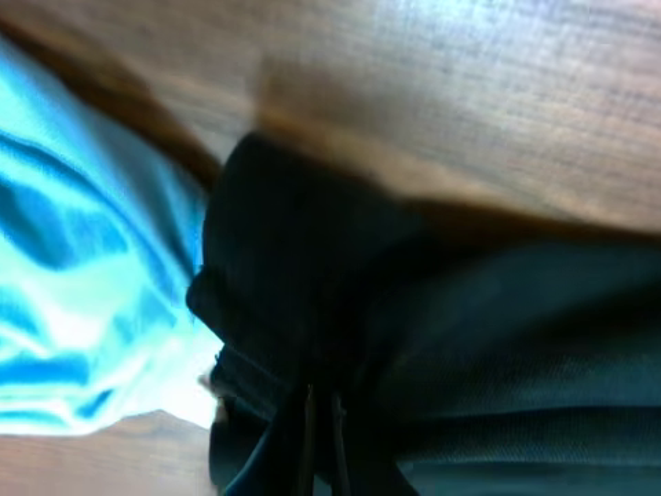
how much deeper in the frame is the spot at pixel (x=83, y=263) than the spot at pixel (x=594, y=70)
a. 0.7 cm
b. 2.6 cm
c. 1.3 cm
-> b
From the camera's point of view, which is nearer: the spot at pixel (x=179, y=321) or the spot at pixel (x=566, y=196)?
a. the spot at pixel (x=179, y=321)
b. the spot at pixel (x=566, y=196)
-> b
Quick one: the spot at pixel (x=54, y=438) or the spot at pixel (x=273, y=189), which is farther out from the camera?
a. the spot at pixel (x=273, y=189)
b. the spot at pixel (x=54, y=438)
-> b
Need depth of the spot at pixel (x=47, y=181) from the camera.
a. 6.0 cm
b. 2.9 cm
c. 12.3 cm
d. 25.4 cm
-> c
